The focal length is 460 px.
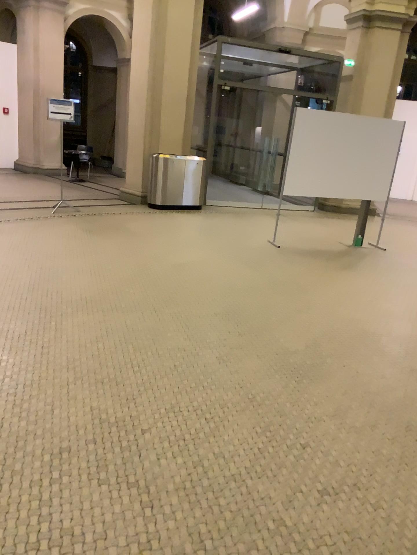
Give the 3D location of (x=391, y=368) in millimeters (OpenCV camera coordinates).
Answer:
(1316, 699, 3293)

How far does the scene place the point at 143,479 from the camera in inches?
78.8

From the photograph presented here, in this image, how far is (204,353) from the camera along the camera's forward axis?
3225 millimetres

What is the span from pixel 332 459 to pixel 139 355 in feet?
4.62

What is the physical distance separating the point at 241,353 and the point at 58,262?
2.45 metres

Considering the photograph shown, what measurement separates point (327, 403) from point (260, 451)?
683 millimetres

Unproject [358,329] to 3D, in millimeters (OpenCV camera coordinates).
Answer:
(1300, 502, 3955)

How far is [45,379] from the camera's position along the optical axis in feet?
8.79

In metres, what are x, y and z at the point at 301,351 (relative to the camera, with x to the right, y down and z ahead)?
(0.71, 0.60, 3.43)

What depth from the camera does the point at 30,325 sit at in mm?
3338

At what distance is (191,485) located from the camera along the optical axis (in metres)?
2.00

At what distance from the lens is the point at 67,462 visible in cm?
205

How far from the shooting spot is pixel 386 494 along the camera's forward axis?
2.08 m

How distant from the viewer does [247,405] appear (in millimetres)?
2656

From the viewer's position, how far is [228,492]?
6.49 ft

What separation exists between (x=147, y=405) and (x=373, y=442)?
1.23m

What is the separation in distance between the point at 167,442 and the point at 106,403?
0.46 meters

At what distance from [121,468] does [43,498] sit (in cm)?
35
